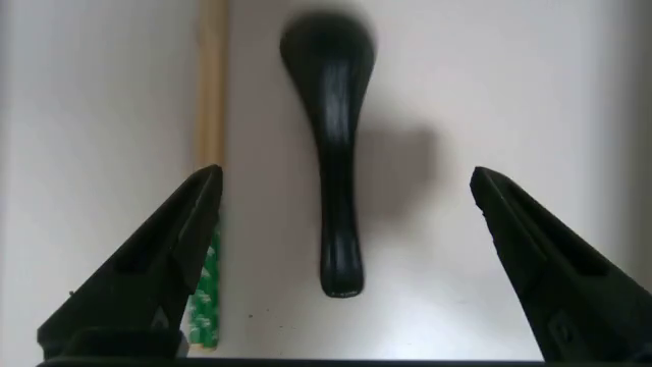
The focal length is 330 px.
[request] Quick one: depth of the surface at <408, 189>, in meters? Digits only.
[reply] 0.173
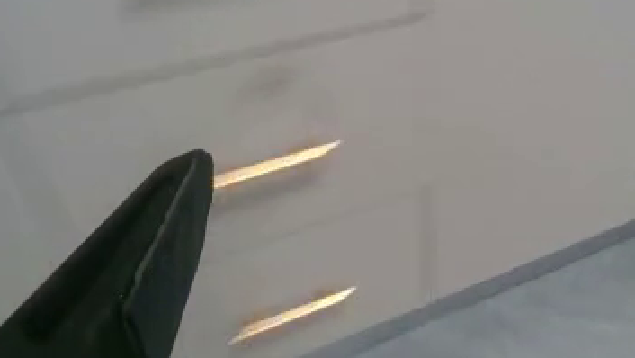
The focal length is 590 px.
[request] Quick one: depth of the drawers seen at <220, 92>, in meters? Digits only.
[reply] 0.590
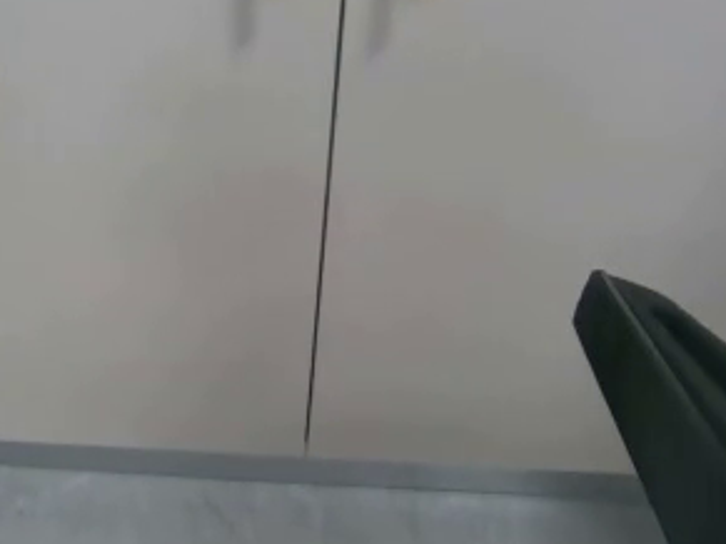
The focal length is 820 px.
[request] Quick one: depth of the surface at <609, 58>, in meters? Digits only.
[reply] 0.510
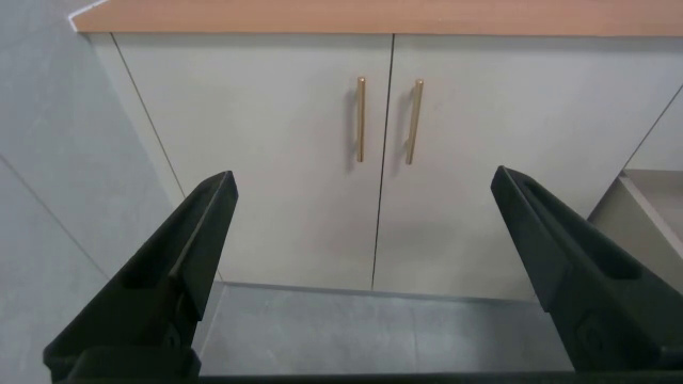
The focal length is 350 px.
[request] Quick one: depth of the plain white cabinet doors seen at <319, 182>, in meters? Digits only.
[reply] 0.632
